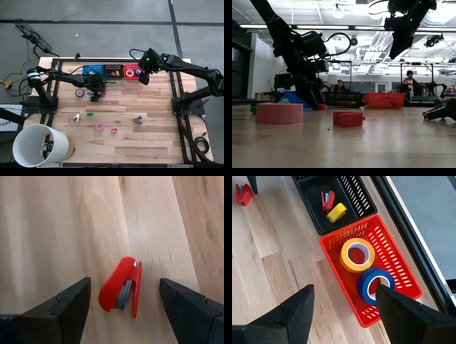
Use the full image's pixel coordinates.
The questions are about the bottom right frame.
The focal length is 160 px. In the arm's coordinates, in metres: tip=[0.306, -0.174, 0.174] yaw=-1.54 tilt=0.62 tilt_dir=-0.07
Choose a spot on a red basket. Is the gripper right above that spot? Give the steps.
Red basket: at (395, 268)
Where the gripper would land: (330, 299)
Error right in the image ≈ 0.114 m
Error up in the image ≈ 0.053 m
Image right, in the arm's axes = (cos(yaw), sin(yaw)) = (cos(-1.54), sin(-1.54)) = (0.031, -1.000)
Image up, in the arm's axes = (-sin(yaw), cos(yaw)) = (1.000, 0.031)
Move = error right × image right + error up × image up = 0.114 × (0.031, -1.000) + 0.053 × (1.000, 0.031) = (0.057, -0.112) m
Goal = tip + move = (0.306, -0.174) + (0.057, -0.112) = (0.363, -0.286) m
Length of the move = √(0.057² + (-0.112)²) = 0.126 m
Lined up (within 0.02 m)? 0.126 ≥ 0.02, so no
